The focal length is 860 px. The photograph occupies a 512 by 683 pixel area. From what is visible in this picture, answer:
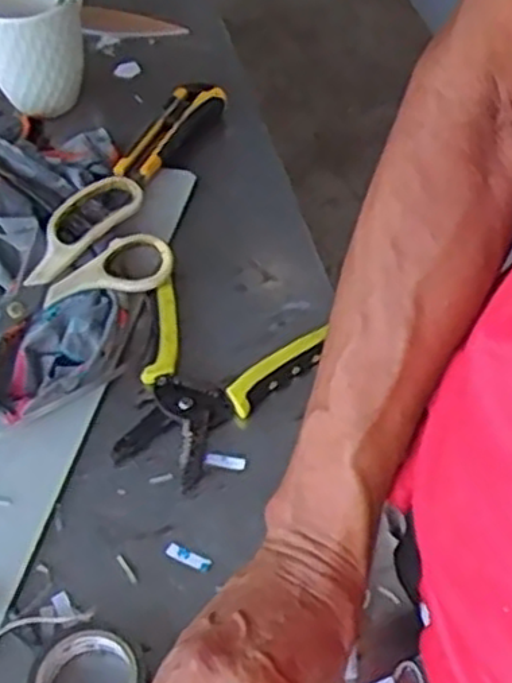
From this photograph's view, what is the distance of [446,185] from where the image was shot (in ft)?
1.280

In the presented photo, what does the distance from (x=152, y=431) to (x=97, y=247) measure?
14.1 centimetres

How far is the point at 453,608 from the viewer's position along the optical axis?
32.0 centimetres

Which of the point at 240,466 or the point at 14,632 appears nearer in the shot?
the point at 14,632

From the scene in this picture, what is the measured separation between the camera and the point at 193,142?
0.695 metres

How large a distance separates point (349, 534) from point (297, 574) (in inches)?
1.20

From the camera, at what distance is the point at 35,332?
0.555 metres

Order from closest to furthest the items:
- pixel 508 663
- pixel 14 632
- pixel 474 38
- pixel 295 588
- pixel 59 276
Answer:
pixel 508 663 < pixel 474 38 < pixel 295 588 < pixel 14 632 < pixel 59 276

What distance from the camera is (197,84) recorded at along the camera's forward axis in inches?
28.48

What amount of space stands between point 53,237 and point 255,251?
0.145 m

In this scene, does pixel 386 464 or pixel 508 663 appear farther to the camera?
pixel 386 464

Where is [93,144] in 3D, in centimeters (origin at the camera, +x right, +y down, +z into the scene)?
(-12.8, -15.6, 67.6)

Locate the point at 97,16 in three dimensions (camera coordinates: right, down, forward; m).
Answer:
(-0.149, -0.306, 0.798)

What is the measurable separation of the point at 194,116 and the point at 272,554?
0.414 metres

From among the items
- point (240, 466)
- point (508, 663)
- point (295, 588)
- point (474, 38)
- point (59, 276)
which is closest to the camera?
point (508, 663)

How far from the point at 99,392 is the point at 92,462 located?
0.044 m

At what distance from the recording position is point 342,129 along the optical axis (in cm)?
194.0

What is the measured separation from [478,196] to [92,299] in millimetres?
281

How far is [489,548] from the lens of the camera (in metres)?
0.288

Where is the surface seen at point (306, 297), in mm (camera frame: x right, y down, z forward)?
(36, -32, 599)

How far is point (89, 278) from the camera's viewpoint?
58.0 centimetres

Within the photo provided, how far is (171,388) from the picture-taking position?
54.3 cm
